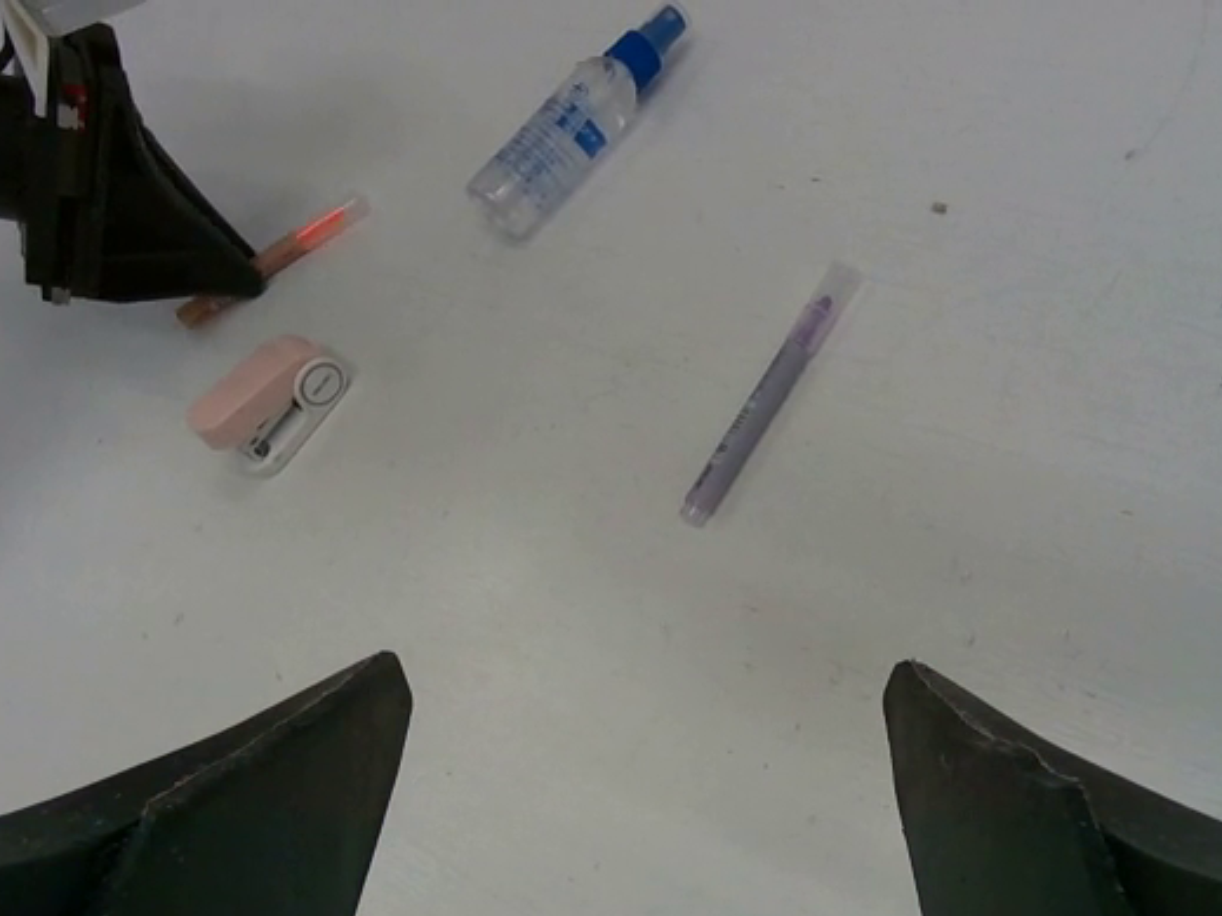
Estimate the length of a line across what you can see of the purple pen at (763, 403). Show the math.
Real size ≈ 12.5 cm
Opposite edges: (690, 521), (850, 266)
Apparent size = √((850 − 690)² + (521 − 266)²) = 301 px
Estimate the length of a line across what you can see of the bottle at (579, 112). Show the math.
Real size ≈ 3.5 cm
Opposite edges: (556, 91), (614, 145)
Apparent size = √((614 − 556)² + (145 − 91)²) = 79 px
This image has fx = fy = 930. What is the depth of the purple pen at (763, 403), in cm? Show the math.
Depth = focal length × real size / apparent size = 930 × 12.5 / 301 = 38.6 cm
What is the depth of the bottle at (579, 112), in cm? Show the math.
Depth = focal length × real size / apparent size = 930 × 3.5 / 79 = 41.2 cm
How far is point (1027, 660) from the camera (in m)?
0.306
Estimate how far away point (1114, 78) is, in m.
0.367
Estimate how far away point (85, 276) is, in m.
0.400
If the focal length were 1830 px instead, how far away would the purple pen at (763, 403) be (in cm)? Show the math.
Depth = focal length × real size / apparent size = 1830 × 12.5 / 301 = 76.0 cm
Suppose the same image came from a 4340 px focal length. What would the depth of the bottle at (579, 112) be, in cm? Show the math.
Depth = focal length × real size / apparent size = 4340 × 3.5 / 79 = 192.3 cm
